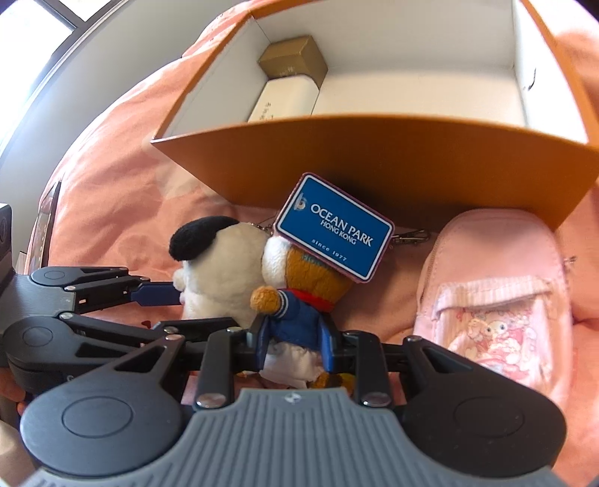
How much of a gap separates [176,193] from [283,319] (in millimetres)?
217

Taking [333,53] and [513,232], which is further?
[333,53]

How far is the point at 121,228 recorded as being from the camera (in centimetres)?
26.5

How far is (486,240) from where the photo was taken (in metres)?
0.124

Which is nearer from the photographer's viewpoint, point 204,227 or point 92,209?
point 204,227

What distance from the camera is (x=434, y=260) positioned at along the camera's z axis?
0.141m

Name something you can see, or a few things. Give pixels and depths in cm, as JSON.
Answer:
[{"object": "brown bear plush", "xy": [299, 299], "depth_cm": 13.7}, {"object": "pink pouch", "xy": [493, 299], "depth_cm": 10.2}]

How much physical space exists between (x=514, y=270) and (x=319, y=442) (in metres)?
0.123

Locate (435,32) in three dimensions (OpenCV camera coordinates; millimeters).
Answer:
(147, -229, 197)

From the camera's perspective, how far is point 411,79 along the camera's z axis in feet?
0.797

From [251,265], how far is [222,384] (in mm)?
107

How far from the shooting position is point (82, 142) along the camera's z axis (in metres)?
0.271

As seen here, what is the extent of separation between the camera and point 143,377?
0.060 meters

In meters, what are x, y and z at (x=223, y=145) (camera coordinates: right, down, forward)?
(-0.046, -0.070, 0.172)

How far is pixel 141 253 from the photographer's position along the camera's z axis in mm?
263

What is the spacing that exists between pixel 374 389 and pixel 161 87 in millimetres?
405

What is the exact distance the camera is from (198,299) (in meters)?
0.170

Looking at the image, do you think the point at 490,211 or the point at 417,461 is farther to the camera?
the point at 490,211
